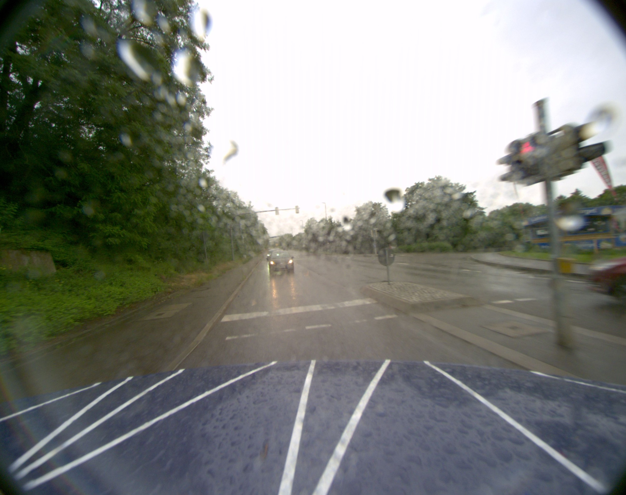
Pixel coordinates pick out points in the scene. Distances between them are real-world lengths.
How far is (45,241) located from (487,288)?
1503 cm

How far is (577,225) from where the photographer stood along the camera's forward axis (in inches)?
577

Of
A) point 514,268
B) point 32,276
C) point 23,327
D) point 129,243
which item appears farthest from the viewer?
point 514,268

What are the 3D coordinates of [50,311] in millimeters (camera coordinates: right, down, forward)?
(-5525, 1286, 4600)

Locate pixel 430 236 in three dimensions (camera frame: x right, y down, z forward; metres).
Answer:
(20.62, -2.40, 39.19)

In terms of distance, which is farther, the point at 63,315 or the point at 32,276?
the point at 32,276

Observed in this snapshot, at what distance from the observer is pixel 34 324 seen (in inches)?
162

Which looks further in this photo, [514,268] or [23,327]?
[514,268]

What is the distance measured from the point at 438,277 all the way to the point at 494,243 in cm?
4056

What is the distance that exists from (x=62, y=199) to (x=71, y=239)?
1757 millimetres

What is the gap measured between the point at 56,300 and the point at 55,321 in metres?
0.85

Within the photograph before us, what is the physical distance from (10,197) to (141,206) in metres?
4.19

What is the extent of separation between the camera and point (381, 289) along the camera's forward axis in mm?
7199

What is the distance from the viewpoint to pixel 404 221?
1680 inches

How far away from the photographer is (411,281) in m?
9.35

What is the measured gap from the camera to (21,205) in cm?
810

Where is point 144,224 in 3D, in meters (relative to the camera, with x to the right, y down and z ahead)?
(-7.19, -1.06, 9.28)

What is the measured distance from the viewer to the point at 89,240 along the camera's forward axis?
362 inches

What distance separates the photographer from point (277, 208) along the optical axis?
86.6ft

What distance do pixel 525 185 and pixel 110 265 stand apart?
13.0m

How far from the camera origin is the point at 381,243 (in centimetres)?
4704

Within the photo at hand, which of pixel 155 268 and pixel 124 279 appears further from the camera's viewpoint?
pixel 155 268

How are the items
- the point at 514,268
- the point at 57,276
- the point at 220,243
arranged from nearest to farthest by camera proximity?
the point at 57,276, the point at 514,268, the point at 220,243
